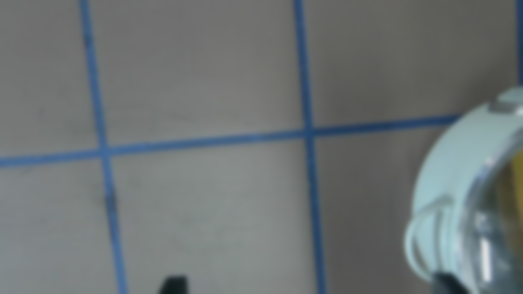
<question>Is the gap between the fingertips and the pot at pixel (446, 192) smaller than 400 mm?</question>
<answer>Yes.</answer>
